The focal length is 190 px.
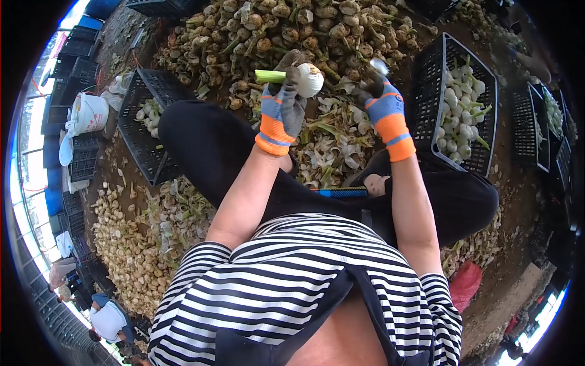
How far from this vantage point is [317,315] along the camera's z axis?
131 mm

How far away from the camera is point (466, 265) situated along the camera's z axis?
59.7 cm

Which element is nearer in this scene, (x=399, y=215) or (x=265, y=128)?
(x=265, y=128)

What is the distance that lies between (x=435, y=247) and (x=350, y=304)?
8.35 inches

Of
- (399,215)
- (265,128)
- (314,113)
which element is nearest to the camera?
(265,128)

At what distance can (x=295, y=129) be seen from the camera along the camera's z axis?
29.1 centimetres

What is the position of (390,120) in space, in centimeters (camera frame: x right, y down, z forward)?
(14.8, -11.0, 26.1)

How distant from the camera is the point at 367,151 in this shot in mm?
612

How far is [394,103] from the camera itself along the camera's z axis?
256 mm

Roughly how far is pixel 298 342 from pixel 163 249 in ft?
2.965

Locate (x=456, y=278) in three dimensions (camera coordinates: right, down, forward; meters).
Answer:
(0.785, 0.444, 0.597)

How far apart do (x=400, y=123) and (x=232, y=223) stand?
1.084 feet

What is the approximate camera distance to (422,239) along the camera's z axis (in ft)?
0.890

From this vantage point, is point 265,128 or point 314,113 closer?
point 265,128

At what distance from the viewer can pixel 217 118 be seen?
297mm

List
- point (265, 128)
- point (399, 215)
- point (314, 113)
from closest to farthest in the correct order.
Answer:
point (265, 128) → point (399, 215) → point (314, 113)

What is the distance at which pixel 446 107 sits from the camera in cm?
42.2

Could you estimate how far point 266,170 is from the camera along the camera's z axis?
0.308 meters

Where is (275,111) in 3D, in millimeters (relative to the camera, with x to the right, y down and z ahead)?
(-32, -111, 253)

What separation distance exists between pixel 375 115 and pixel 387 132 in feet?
0.114

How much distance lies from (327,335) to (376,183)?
0.456 m

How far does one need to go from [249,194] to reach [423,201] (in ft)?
0.991
